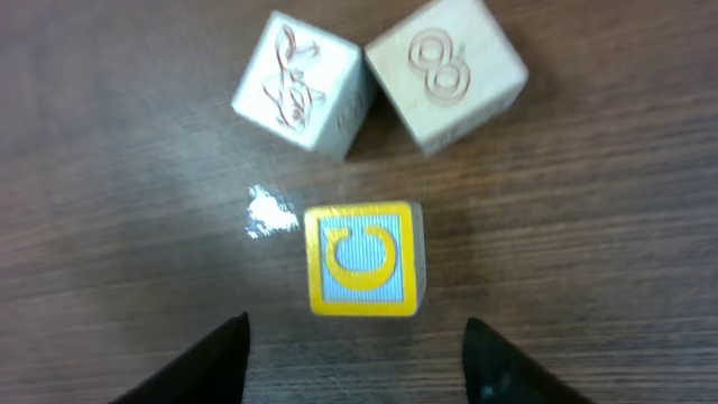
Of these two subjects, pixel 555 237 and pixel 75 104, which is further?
pixel 75 104

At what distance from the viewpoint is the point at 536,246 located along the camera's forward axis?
0.11 meters

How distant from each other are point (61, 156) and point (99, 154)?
0.02 metres

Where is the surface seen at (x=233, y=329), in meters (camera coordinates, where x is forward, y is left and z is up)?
(0.084, 0.028, -0.030)

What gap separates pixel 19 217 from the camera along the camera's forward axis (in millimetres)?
171

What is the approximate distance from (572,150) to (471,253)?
0.142ft

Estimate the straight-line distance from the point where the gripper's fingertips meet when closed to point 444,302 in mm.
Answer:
38

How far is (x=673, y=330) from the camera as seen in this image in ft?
0.34

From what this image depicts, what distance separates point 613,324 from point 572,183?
4.3 centimetres

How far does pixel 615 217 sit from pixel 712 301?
0.03 metres

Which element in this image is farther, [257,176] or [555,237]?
[257,176]

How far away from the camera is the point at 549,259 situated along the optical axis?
0.363 ft

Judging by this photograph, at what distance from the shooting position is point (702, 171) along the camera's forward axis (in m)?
0.10

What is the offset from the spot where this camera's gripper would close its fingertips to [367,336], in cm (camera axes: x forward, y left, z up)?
(3.1, -0.4, -1.2)

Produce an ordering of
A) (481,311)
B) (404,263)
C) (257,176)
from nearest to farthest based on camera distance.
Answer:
(404,263) < (481,311) < (257,176)

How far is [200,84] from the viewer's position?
5.66 inches

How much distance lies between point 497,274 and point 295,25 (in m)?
0.10

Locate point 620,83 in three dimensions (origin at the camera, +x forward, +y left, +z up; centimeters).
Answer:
(10.5, -7.8, 3.4)

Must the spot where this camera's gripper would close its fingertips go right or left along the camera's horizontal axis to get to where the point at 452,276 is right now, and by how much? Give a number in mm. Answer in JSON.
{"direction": "right", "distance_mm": 32}

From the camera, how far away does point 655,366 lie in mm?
103

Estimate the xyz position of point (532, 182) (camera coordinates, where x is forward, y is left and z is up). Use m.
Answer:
(0.112, -0.055, 0.006)

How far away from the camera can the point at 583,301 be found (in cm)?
10.8

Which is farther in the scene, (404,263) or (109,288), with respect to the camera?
(109,288)

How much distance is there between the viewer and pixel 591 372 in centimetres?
10.8

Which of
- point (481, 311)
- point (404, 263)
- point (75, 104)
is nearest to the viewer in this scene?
point (404, 263)

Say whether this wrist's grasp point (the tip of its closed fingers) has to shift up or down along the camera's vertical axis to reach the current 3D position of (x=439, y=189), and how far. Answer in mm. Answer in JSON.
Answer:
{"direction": "up", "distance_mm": 39}

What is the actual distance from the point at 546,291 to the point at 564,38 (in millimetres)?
77
